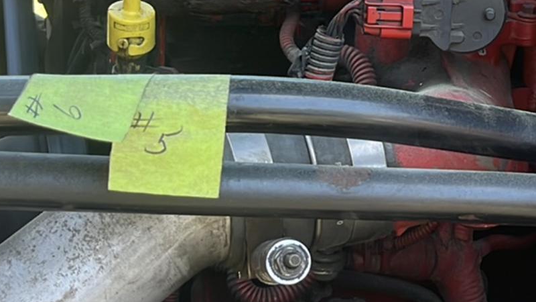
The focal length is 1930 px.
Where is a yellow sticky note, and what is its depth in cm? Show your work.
Pixel: (81, 103)
Edges: (13, 105), (137, 103)
Apparent size = √((137 − 13)² + (105 − 103)²) = 124 px
True size ≈ 7.0 cm
Depth = focal length × true size / apparent size = 1930 × 7.0 / 124 = 109.0 cm
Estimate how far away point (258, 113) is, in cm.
111.3
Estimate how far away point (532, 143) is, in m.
1.21
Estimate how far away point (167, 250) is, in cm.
124.4
